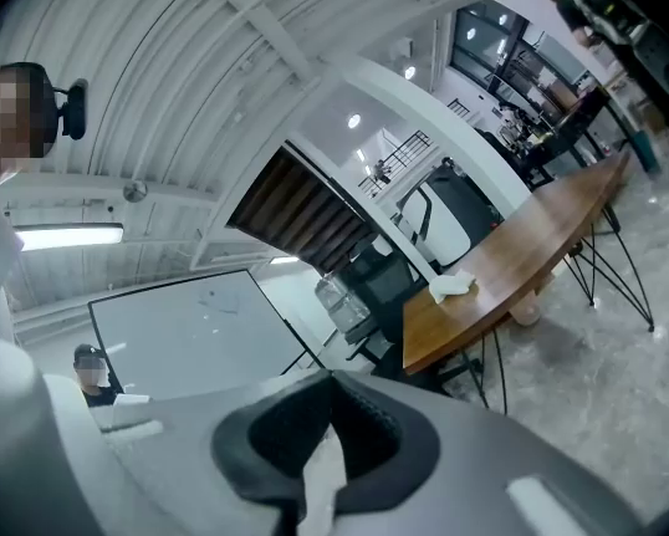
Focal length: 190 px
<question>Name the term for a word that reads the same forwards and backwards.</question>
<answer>A palindrome</answer>
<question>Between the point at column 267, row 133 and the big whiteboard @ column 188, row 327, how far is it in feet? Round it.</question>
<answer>6 feet</answer>
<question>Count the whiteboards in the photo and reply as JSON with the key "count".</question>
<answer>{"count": 1}</answer>
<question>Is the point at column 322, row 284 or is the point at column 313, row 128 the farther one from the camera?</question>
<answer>the point at column 313, row 128</answer>
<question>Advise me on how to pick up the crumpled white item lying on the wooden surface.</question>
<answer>Pinch a raised fold gently from above and lift it straight up, since it looks soft and light.</answer>
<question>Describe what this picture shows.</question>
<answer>A tilted wide-angle view of a bright, industrial-style office with a wooden table, dark chairs, a whiteboard, a white corrugated ceiling and people with blurred faces at the left.</answer>
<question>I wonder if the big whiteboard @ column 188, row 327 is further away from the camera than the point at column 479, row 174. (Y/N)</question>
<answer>N</answer>
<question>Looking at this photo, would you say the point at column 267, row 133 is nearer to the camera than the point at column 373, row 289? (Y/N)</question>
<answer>N</answer>
